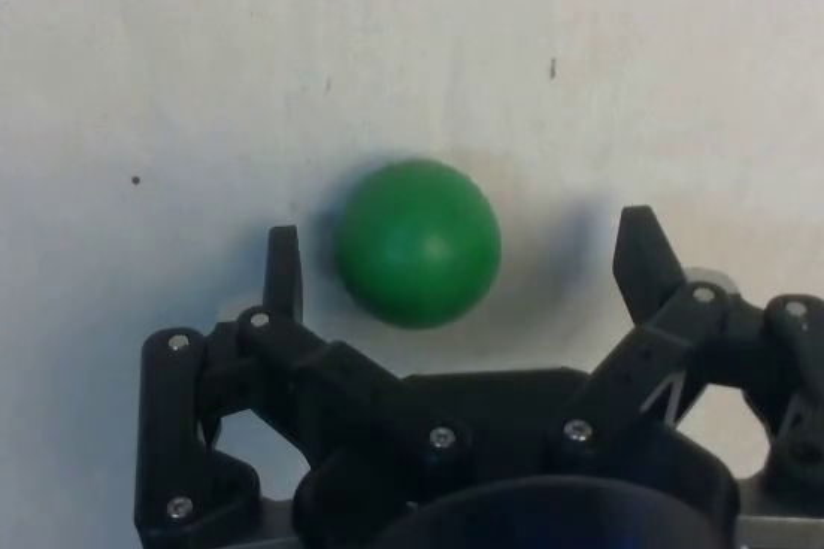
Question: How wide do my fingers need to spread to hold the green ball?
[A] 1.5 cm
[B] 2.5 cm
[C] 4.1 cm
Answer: C

